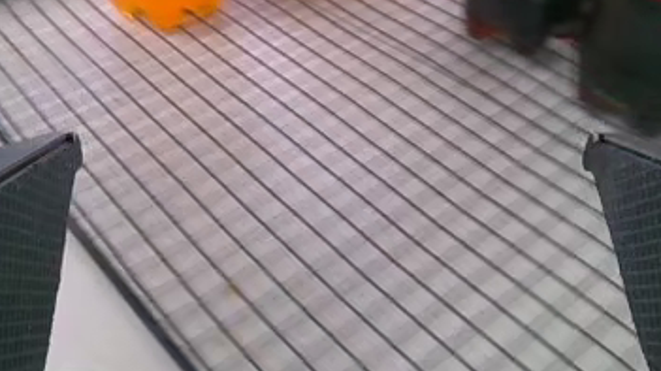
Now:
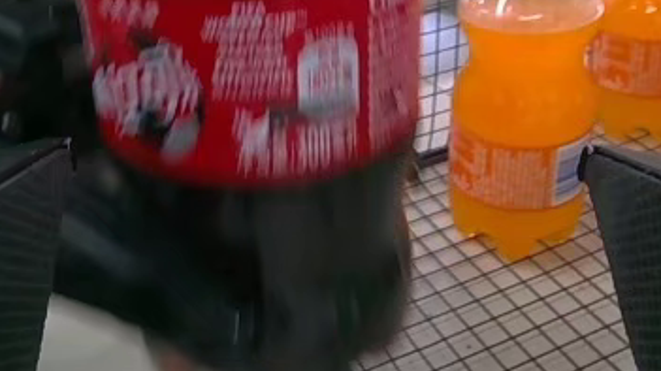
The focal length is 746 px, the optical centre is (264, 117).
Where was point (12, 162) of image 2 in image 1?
on the gripper
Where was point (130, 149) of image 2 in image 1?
out of view
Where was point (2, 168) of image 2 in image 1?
on the gripper
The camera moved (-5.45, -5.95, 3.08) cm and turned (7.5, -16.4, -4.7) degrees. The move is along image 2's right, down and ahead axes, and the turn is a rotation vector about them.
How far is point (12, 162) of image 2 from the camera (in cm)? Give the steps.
In image 1: it moves with the camera, so can't triangulate
Depth: about 8.7 cm
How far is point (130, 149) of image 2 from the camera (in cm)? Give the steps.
In image 1: out of view, so can't triangulate
Depth: about 12.9 cm
